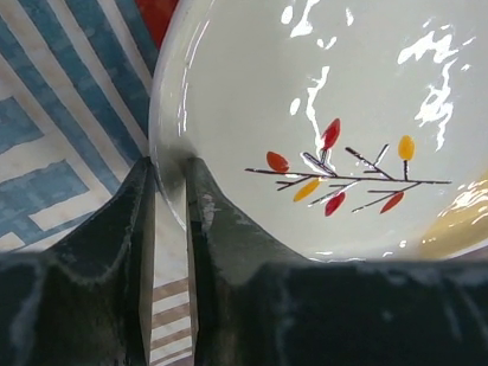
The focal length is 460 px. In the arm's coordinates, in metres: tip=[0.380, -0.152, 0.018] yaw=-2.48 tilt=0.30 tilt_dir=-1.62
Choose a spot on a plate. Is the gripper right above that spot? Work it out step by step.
Plate: at (353, 70)
Going straight down, the gripper lands at: (174, 166)
Gap right in the image ≈ 0.058 m
Gap up in the image ≈ 0.030 m
Image right, in the arm's axes = (cos(yaw), sin(yaw)) = (cos(-2.48), sin(-2.48)) = (-0.789, -0.614)
Image up, in the arm's axes = (-sin(yaw), cos(yaw)) = (0.614, -0.789)
Move = gap right × image right + gap up × image up = 0.058 × (-0.789, -0.614) + 0.030 × (0.614, -0.789) = (-0.027, -0.059) m
New position = tip + move = (0.380, -0.152) + (-0.027, -0.059) = (0.353, -0.211) m
Length of the move = √((-0.027)² + (-0.059)²) = 0.065 m
Lined up (within 0.02 m)? 0.065 ≥ 0.02, so no
